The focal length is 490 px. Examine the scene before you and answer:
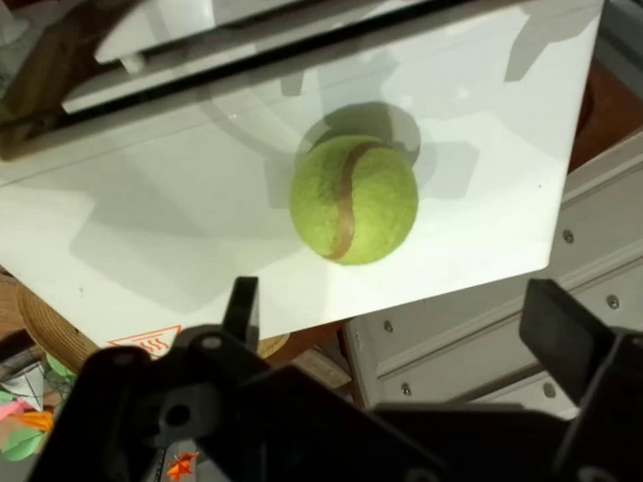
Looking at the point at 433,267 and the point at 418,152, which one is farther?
the point at 433,267

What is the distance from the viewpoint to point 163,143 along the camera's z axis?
240 millimetres

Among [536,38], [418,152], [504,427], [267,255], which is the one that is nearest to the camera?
[504,427]

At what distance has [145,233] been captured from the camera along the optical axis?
28.3 centimetres

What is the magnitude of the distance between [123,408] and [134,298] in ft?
0.822

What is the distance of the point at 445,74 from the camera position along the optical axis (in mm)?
240

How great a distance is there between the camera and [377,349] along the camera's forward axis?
173.3 cm

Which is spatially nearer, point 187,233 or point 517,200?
point 187,233

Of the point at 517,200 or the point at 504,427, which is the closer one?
the point at 504,427

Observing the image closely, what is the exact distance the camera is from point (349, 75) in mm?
231

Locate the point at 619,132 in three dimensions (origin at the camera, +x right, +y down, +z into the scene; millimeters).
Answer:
(335, -123, 573)

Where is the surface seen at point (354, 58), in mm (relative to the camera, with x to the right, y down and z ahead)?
(15, -83, 225)

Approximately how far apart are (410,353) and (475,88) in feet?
4.933

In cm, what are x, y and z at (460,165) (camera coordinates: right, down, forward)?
(7.9, -4.3, 28.5)

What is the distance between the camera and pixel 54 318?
586 mm

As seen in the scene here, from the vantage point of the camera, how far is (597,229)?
1.518m

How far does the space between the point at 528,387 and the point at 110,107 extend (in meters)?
1.450

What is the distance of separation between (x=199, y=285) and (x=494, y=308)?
4.592ft

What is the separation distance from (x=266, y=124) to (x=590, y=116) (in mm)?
444

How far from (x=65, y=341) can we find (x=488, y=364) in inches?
49.40

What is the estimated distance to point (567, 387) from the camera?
0.137 m

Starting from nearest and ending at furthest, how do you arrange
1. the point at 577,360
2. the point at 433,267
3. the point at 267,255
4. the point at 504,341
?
the point at 577,360
the point at 267,255
the point at 433,267
the point at 504,341

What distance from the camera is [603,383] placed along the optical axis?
0.317 ft
